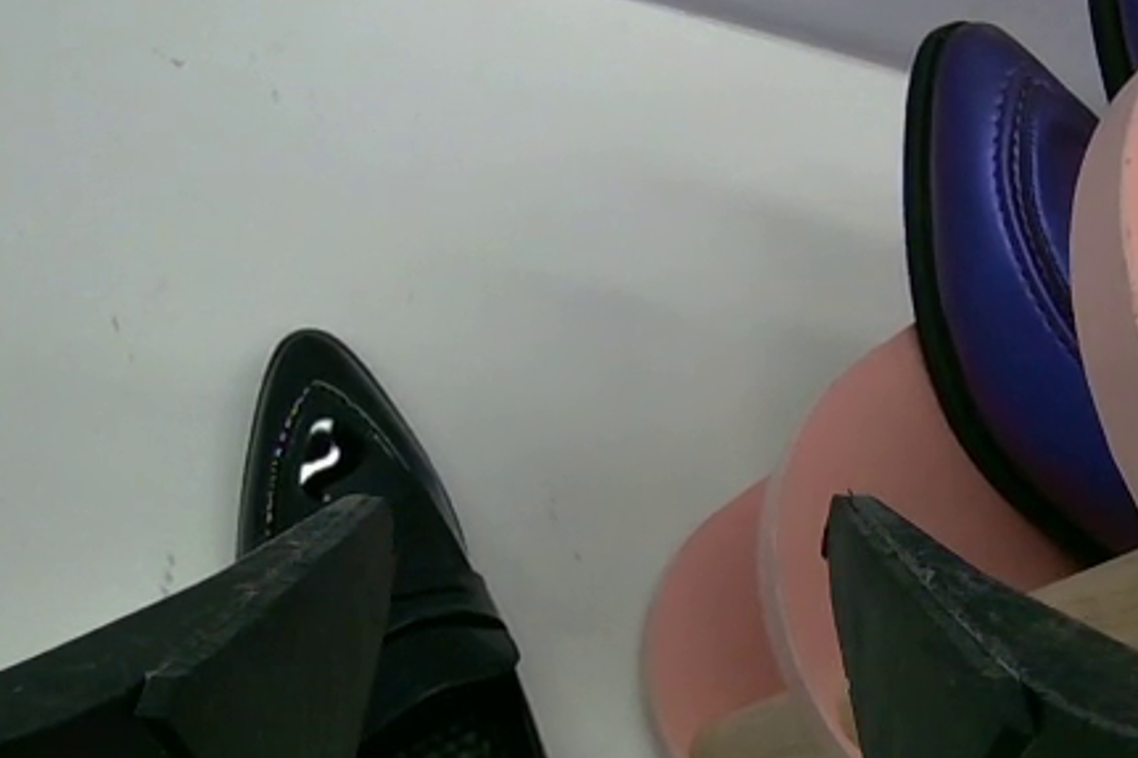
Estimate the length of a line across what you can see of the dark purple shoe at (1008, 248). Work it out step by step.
Physical size ≈ 16.9 cm
Edges: (980, 24), (1044, 530)
Size in the image = √((1044 − 980)² + (530 − 24)²) = 510 px
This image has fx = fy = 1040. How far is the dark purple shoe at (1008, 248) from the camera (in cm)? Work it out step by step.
Distance from the camera = focal length × physical size ÷ size in the image = 1040 × 16.9 ÷ 510 = 34.5 cm
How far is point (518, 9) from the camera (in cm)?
61.0
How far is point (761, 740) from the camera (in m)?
0.368
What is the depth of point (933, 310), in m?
0.337
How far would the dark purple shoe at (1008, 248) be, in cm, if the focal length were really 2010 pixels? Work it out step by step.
Distance from the camera = focal length × physical size ÷ size in the image = 2010 × 16.9 ÷ 510 = 66.6 cm
